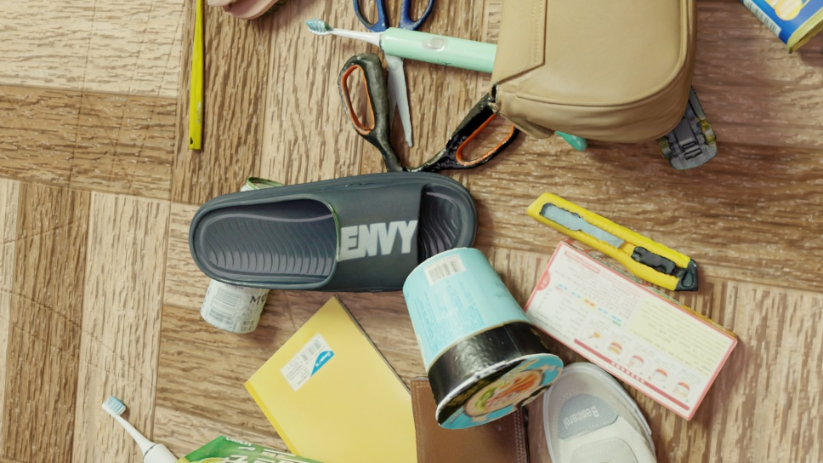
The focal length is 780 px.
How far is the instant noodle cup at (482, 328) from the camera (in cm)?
65.1
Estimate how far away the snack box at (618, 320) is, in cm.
64.5
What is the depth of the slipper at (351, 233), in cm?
68.7
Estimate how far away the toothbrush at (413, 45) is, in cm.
70.5
